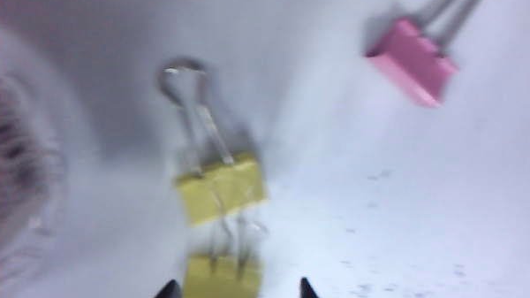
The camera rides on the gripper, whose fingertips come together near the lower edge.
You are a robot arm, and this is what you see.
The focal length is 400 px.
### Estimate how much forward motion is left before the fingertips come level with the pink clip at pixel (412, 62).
5.3 cm

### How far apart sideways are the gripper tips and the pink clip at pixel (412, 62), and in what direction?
4.8 cm to the right

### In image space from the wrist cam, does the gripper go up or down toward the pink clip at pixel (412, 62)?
up

